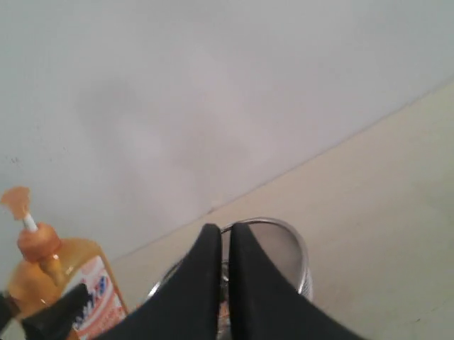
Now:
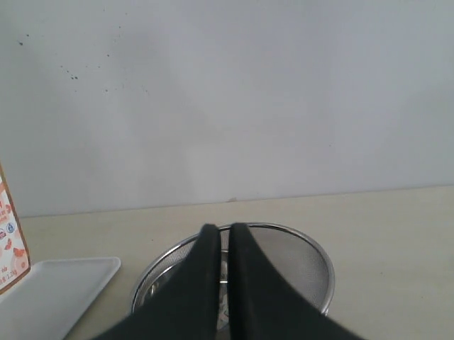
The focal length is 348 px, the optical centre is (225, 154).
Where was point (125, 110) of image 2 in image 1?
[75, 169]
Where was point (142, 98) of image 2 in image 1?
[86, 152]
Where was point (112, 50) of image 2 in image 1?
[38, 119]
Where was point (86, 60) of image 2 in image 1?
[17, 139]
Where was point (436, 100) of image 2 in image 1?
[350, 47]
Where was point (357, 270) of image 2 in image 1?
[336, 230]
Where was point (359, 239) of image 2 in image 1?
[331, 200]
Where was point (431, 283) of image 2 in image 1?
[403, 215]
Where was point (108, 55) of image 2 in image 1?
[36, 125]
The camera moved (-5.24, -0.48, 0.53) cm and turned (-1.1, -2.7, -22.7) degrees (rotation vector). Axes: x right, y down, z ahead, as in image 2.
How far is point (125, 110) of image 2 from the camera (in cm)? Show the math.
Match in image 1: (75, 169)
Lens distortion: small
Without the rotation = (75, 169) rotated by (1.1, 2.7, 22.7) degrees = (101, 107)
Shift in x = 101 - 125 = -24 px
Pixels from centre = 101 - 225 = -124 px
Depth = (focal length * move right - pixels from centre * move ahead) / shift = (348 * (-5.24) - (-124) * 0.53) / (-24) = (-1823.52 - (-65.72)) / (-24) = -1757.8 / (-24) = 73.2 cm
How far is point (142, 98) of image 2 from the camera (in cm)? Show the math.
Match in image 1: (86, 152)
Lens distortion: small
Without the rotation = (86, 152) rotated by (1.1, 2.7, 22.7) degrees = (117, 96)
Shift in x = 117 - 142 = -25 px
Pixels from centre = 117 - 225 = -108 px
Depth = (focal length * move right - pixels from centre * move ahead) / shift = (348 * (-5.24) - (-108) * 0.53) / (-25) = (-1823.52 - (-57.24)) / (-25) = -1766.28 / (-25) = 70.7 cm
